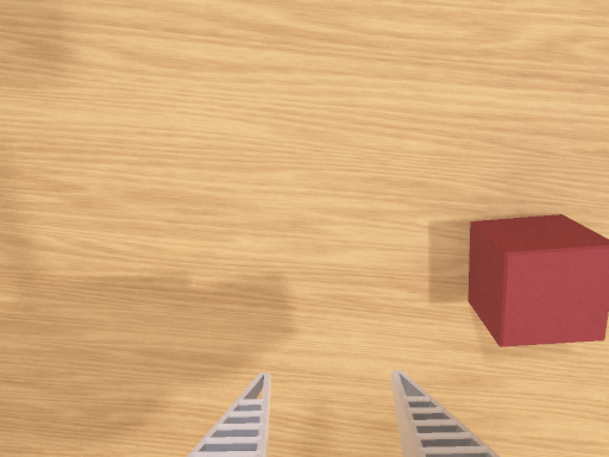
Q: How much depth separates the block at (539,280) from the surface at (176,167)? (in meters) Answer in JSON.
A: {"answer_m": 0.032}
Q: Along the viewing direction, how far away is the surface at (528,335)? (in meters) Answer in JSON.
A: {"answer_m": 0.177}
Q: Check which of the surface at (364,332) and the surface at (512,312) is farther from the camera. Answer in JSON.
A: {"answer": "surface at (364,332)"}
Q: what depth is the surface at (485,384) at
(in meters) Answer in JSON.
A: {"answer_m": 0.234}
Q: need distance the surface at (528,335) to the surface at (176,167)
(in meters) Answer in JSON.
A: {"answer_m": 0.166}
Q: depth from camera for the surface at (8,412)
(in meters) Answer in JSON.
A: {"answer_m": 0.248}
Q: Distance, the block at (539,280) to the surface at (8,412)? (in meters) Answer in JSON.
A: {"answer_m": 0.281}
